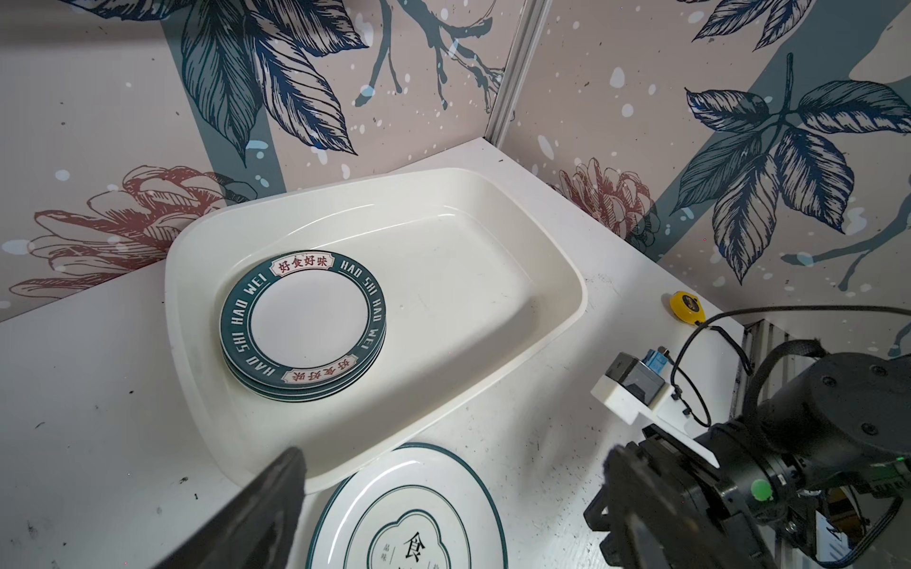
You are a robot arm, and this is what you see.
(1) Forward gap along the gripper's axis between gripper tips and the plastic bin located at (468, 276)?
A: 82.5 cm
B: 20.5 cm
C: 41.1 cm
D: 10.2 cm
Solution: C: 41.1 cm
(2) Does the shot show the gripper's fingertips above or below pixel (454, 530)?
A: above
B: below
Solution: A: above
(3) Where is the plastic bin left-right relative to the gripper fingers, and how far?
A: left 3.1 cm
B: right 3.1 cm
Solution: B: right 3.1 cm
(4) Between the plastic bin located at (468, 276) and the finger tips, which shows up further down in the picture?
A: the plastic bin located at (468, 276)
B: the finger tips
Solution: B: the finger tips
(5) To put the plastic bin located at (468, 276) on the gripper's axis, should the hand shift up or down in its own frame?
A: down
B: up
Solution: A: down
